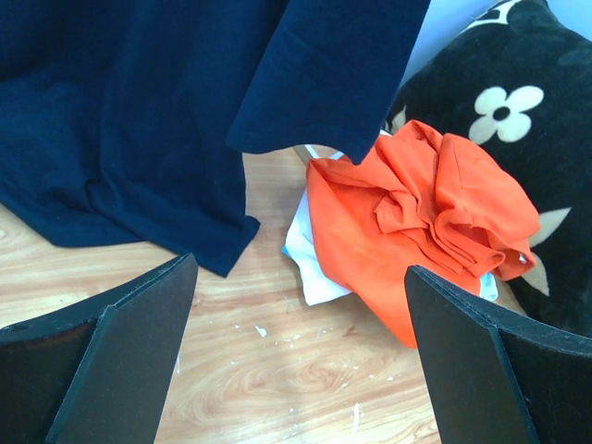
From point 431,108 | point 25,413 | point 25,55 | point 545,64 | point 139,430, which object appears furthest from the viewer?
point 431,108

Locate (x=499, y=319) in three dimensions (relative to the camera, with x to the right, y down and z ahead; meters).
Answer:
(0.049, 0.023, 0.088)

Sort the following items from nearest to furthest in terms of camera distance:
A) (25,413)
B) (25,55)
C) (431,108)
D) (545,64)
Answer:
(25,413) < (25,55) < (545,64) < (431,108)

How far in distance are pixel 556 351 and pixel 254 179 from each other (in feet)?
1.661

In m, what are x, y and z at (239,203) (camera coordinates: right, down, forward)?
(-0.075, -0.026, 0.433)

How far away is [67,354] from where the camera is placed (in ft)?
0.228

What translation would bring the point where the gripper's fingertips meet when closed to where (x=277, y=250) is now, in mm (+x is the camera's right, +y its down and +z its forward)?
(-32, 15, 334)

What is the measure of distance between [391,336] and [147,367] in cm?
41.2

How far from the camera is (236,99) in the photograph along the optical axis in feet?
1.049

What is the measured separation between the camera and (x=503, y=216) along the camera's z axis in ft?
1.285

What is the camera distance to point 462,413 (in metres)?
0.096

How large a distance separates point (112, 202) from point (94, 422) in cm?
37.2

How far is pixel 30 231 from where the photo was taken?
37.3 centimetres

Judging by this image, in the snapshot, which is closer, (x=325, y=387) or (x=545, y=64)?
(x=325, y=387)

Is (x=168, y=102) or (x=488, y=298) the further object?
(x=488, y=298)

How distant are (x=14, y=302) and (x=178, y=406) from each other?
7.06 inches

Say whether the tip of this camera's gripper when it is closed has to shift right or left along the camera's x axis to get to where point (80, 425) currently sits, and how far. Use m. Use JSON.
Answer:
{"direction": "left", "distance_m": 0.047}

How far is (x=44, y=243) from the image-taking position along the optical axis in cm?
37.1

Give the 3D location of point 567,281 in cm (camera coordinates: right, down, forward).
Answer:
(38.3, 8.1, 51.4)

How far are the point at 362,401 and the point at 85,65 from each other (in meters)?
0.481

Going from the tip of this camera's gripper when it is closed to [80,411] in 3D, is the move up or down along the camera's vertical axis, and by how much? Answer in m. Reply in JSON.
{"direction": "down", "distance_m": 0.020}

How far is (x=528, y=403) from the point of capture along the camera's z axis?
0.069 metres

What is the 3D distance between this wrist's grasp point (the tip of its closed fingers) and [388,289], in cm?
24.2

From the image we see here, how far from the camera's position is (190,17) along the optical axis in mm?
293

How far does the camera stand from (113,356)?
86 mm

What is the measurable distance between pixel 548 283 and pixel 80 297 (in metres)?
0.619

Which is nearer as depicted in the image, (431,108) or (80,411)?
(80,411)
